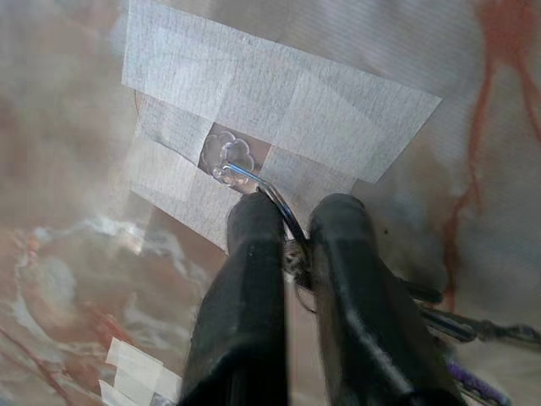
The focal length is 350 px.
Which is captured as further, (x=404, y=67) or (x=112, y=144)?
(x=112, y=144)

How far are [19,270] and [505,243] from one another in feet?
0.966

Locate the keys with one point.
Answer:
(461, 326)

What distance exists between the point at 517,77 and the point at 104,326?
26.0cm

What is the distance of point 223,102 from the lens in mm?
126

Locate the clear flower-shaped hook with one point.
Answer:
[230,159]

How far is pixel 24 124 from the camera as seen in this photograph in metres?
0.175

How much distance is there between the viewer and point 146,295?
20.0 centimetres

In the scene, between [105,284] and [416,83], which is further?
[105,284]

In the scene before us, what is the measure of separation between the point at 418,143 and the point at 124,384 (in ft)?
0.890

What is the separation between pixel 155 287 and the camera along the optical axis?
19.3cm

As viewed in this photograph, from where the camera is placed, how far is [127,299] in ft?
0.686

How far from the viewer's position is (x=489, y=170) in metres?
0.104

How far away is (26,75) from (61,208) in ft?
0.235

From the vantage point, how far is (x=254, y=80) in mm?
118

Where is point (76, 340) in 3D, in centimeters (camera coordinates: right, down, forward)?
(-14.8, 10.5, 26.0)

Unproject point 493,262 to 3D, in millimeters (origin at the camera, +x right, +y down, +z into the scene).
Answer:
(76, 20, 116)

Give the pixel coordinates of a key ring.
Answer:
[283,216]

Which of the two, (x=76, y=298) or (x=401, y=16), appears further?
(x=76, y=298)

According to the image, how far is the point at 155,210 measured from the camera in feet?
0.539
